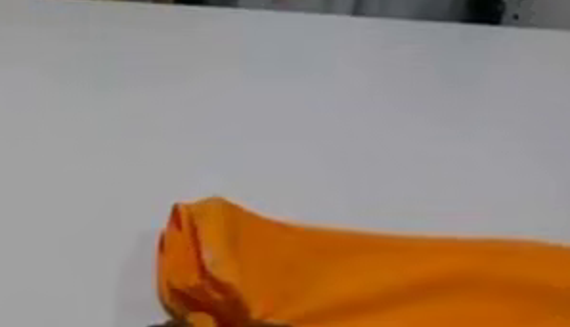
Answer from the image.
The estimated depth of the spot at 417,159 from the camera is 15.1 inches.
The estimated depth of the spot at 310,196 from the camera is 13.0 inches.
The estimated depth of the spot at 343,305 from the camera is 10.5 inches.
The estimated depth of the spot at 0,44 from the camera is 17.9 inches.
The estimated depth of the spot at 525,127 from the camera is 17.8 inches.
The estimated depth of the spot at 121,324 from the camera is 8.9 inches.
